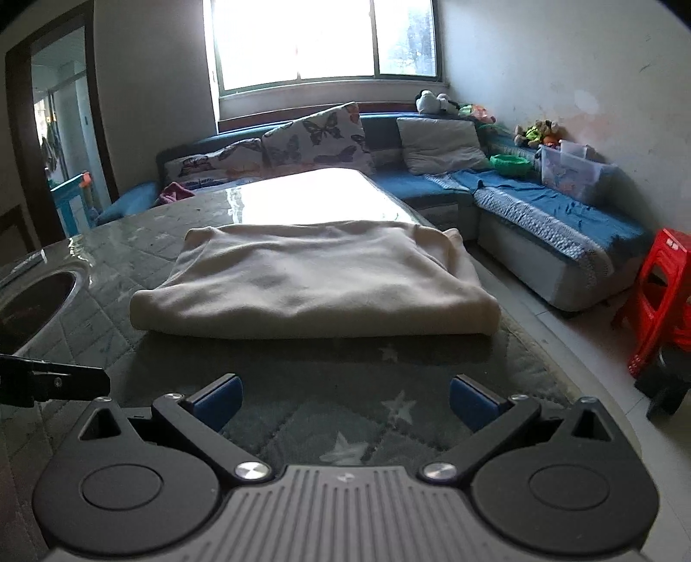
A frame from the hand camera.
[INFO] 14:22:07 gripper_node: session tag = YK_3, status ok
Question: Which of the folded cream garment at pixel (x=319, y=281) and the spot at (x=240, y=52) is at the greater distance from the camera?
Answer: The spot at (x=240, y=52)

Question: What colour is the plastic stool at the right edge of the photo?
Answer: Red

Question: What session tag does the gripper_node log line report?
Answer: The session tag reported is YK_3.

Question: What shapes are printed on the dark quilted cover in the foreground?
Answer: Pale stars

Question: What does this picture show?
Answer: A black robotic gripper faces a folded cloth on a covered table in a living room with a corner sofa, cushions and a window behind.

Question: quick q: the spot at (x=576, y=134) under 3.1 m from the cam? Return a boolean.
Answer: True

